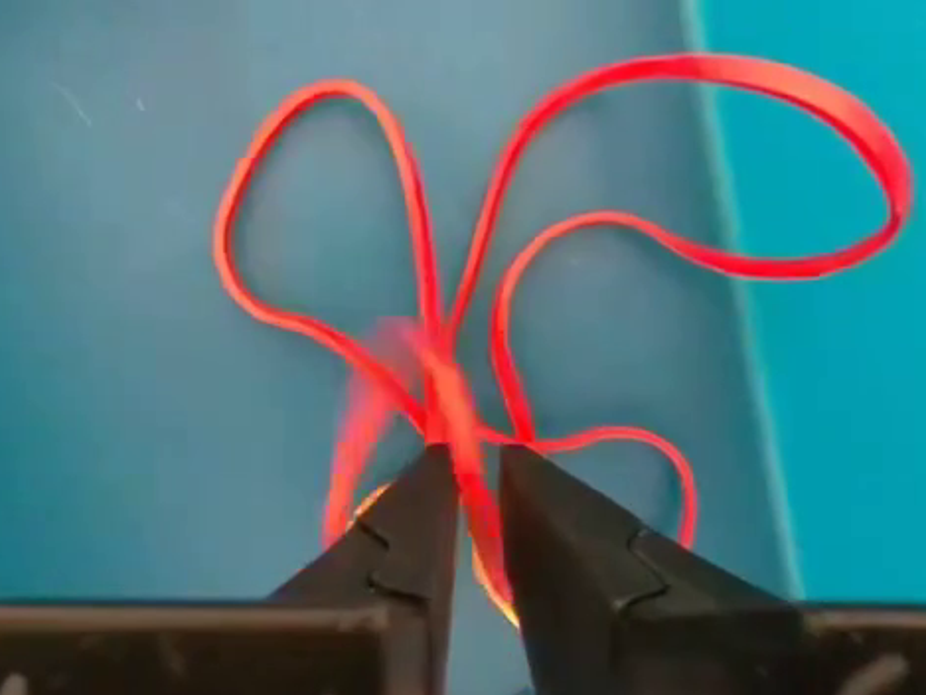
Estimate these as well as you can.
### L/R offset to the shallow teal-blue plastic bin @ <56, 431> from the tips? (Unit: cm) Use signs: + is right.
-8.1

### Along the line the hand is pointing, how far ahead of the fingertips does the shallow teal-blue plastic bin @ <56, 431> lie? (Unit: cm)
1.6

